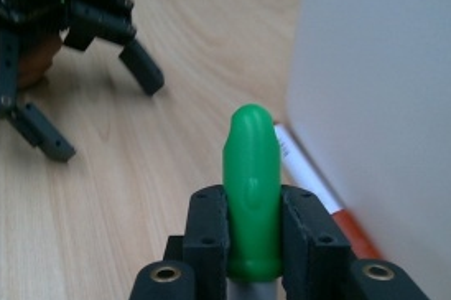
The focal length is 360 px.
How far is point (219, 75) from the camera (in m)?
0.32
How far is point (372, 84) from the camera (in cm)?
16.2
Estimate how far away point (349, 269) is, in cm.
7.2
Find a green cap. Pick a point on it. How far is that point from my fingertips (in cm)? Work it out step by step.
Where the fingertips would meet: at (250, 210), depth ≈ 11.2 cm
Green cap: at (252, 149), depth ≈ 10.0 cm
Ahead = object depth - fingertip depth = 10.0 - 11.2 = -1.2 cm
Right of the fingertips ≈ 0.0 cm
Down from the fingertips ≈ -1.8 cm
Distance = √(ahead² + right² + down²) = √((-1.2)² + 0.0² + (-1.8)²) = 2.2 cm
